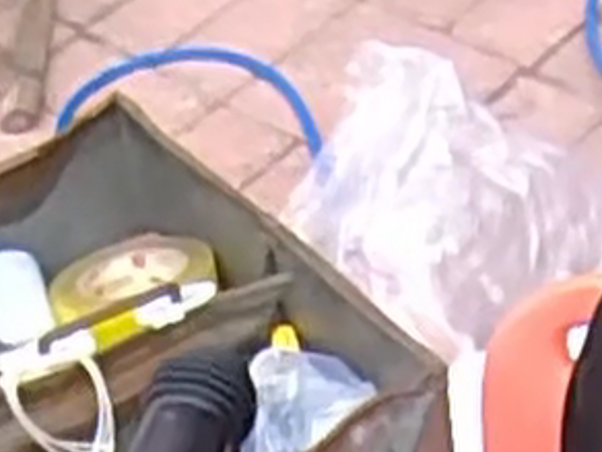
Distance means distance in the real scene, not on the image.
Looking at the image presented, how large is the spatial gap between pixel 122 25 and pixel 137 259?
1.324 ft

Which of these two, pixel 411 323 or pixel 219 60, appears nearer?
pixel 411 323

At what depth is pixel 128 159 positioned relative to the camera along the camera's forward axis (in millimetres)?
1199

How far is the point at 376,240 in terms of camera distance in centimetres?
115.9

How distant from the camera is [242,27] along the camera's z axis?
149.9 centimetres

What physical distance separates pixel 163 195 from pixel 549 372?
407 millimetres

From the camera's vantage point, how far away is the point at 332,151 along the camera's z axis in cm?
126.3

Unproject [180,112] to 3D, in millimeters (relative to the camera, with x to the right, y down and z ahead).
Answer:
(-108, -101, 1411)

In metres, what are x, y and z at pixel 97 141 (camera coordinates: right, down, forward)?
(-0.153, -0.063, 1.183)

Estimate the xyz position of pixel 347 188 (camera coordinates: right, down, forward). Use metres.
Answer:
(0.036, -0.029, 1.214)

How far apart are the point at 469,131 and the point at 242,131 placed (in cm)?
26.8

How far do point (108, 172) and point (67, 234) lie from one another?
61mm

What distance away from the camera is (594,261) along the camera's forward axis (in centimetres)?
121.7

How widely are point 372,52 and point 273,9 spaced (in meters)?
0.266

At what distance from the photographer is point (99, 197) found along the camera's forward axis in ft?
3.974

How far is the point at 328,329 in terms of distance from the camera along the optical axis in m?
1.059

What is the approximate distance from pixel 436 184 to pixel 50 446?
356 millimetres

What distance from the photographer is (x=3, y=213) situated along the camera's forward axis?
3.848 feet

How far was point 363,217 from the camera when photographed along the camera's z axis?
117.2 cm
